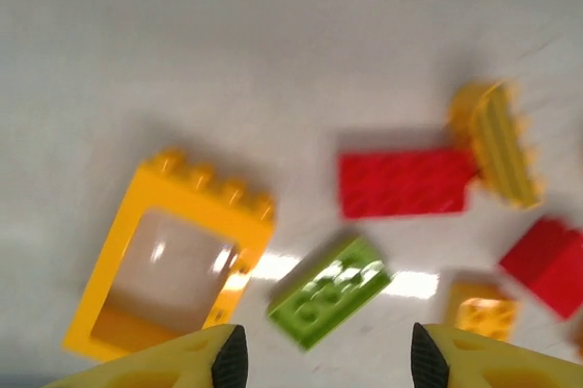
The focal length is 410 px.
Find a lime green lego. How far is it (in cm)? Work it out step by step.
Position in the image: (337, 282)
Edges: (280, 326), (374, 248)
Size in pixels = √((374 − 280)² + (326 − 248)²) = 122 px
Physical size ≈ 6.5 cm
Depth = focal length × physical size ÷ size in pixels = 410 × 6.5 ÷ 122 = 21.8 cm
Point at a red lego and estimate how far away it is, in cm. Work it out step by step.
Position in the image: (554, 261)
Edges: (534, 293), (582, 234)
Size in pixels = √((582 − 534)² + (293 − 234)²) = 76 px
Physical size ≈ 3.8 cm
Depth = focal length × physical size ÷ size in pixels = 410 × 3.8 ÷ 76 = 20.5 cm
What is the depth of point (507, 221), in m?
0.226
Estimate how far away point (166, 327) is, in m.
0.218
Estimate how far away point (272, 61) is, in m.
0.194
